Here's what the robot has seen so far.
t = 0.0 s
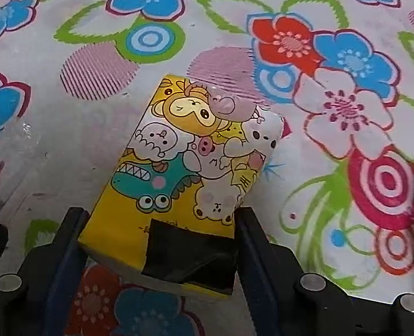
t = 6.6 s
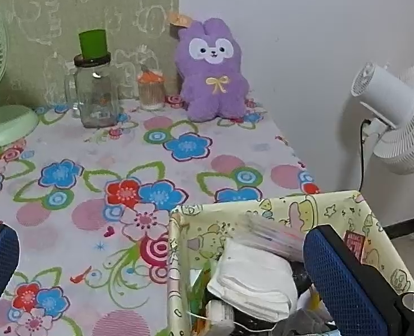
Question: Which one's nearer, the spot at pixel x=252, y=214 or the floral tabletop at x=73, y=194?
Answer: the spot at pixel x=252, y=214

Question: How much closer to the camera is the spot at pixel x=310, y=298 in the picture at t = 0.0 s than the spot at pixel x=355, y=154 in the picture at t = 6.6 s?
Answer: 36.2 in

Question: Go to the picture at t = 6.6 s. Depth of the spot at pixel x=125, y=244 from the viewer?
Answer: 16.0 in

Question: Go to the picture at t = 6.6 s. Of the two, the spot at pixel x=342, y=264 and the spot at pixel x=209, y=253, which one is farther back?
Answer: the spot at pixel x=209, y=253

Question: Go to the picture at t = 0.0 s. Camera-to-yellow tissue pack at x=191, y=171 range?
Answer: 4.4 in

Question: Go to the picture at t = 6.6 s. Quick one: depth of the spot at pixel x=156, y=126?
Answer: 25.7 in

